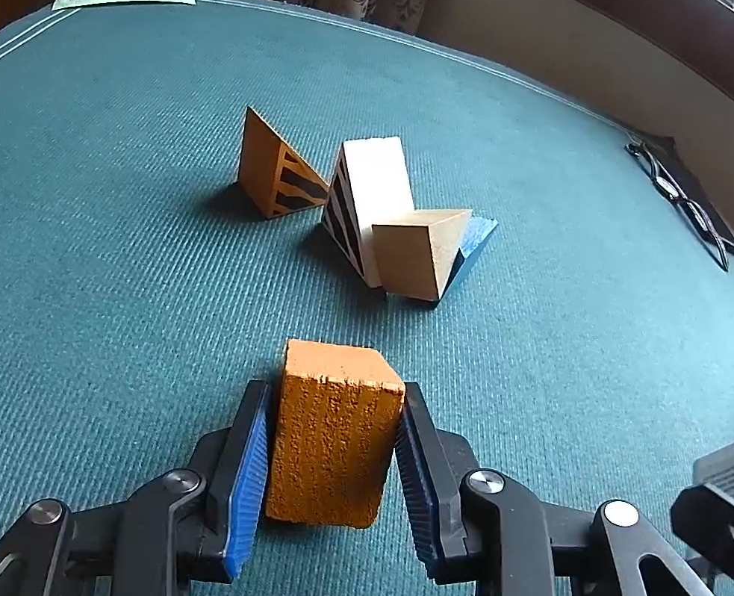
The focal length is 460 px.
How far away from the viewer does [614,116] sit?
0.516 metres

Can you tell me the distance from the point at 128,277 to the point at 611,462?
7.94 inches

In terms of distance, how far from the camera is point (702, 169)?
0.507 metres

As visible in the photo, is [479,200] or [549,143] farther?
[549,143]

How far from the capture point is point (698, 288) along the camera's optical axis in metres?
0.284

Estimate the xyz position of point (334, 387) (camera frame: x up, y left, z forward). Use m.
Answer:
(-0.021, 0.007, 0.106)

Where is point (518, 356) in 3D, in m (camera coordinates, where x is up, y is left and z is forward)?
(-0.025, -0.063, 0.184)

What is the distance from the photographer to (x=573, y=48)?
55.0cm

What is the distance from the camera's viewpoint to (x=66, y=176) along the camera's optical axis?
0.172 m

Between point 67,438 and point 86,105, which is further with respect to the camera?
point 86,105

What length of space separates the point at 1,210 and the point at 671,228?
46.7 centimetres

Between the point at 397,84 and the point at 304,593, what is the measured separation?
344mm

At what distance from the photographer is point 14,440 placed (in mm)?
99

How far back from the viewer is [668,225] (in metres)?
0.340

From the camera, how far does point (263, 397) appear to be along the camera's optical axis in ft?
0.367

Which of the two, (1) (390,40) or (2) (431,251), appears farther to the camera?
(1) (390,40)

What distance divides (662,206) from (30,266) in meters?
0.469
